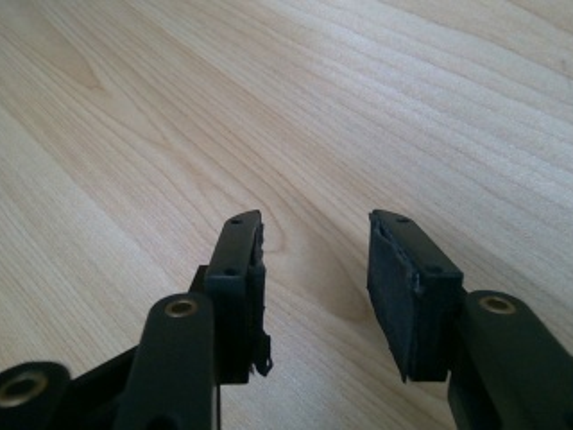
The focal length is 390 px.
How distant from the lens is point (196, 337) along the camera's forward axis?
0.202 ft

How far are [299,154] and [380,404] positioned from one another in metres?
0.088

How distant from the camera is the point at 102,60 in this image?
0.598 feet

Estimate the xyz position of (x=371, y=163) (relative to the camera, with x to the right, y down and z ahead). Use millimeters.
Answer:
(30, -18, 138)

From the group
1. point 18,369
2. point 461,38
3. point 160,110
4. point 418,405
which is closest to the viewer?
point 18,369

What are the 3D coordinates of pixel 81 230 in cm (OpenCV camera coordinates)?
(-8.7, 0.6, 16.4)

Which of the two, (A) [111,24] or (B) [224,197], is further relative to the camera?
(A) [111,24]

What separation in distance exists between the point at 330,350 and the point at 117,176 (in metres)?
0.112

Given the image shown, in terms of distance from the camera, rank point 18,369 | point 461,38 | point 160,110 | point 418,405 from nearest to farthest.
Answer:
point 18,369 < point 418,405 < point 461,38 < point 160,110

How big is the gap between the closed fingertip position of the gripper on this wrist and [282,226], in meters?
0.031

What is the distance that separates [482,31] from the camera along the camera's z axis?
138 millimetres

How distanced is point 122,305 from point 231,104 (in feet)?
0.297

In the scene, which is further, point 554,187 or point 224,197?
point 224,197

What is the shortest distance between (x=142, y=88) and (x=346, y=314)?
13.0 centimetres

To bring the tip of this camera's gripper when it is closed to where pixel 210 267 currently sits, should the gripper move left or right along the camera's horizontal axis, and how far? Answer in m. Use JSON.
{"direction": "left", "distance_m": 0.023}

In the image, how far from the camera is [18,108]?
0.626ft

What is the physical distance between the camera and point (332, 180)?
14.0cm

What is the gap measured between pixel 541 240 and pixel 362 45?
0.093 meters

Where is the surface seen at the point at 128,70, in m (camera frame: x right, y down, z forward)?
(-0.072, -0.066, 0.177)

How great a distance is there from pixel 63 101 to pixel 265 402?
0.162m

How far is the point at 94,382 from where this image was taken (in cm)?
6.2

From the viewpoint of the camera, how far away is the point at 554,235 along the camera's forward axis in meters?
0.119

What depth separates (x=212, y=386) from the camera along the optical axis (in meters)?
0.053

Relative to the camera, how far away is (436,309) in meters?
0.070

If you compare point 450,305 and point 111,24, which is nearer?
point 450,305

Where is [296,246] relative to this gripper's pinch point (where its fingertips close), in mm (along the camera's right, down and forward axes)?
(-5, 5, 26)

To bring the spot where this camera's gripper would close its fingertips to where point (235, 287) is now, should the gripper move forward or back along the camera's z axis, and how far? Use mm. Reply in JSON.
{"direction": "back", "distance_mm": 41}
